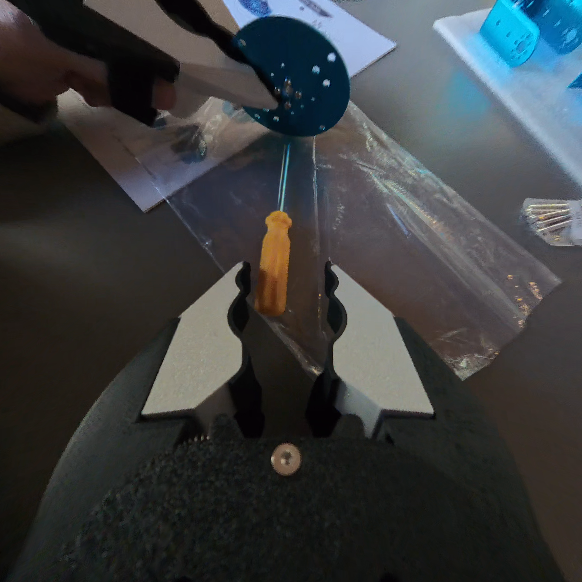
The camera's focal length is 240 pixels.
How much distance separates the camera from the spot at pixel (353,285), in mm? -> ~112 mm
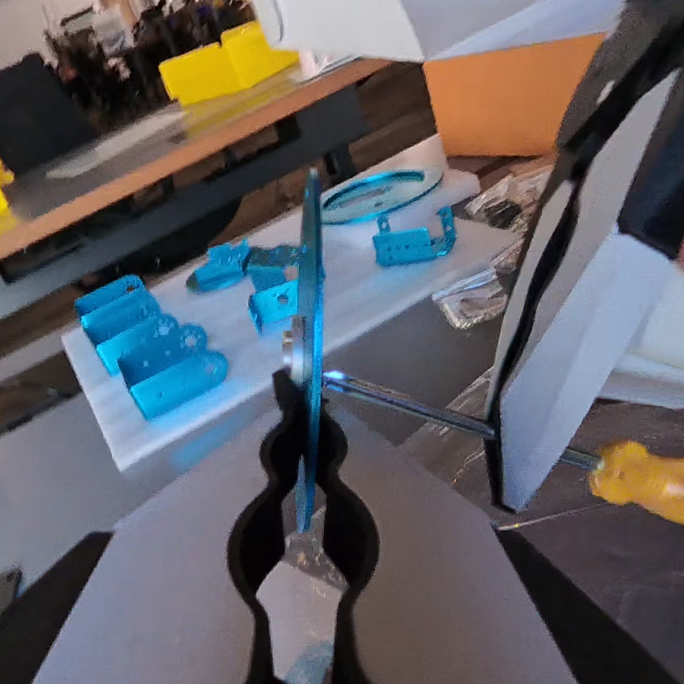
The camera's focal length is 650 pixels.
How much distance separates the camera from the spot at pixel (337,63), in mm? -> ~1391 mm
